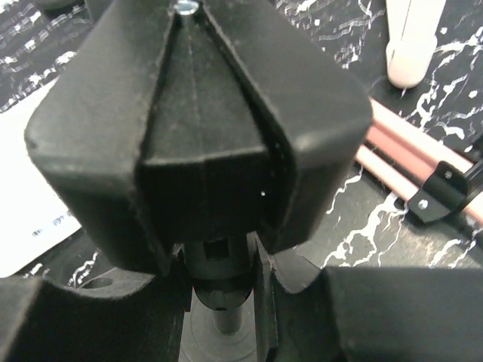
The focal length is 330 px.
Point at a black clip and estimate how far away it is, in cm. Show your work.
Position in the image: (450, 188)
Opposite edges: (438, 163), (473, 197)
Apparent size = sqrt((473 - 438)^2 + (197 - 163)^2) = 49 px
Physical size ≈ 3.2 cm
Distance = focal length * physical size / apparent size = 330 * 3.2 / 49 = 21.6 cm
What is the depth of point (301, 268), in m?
0.086
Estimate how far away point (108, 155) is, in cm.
4.5
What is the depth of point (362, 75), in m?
0.338
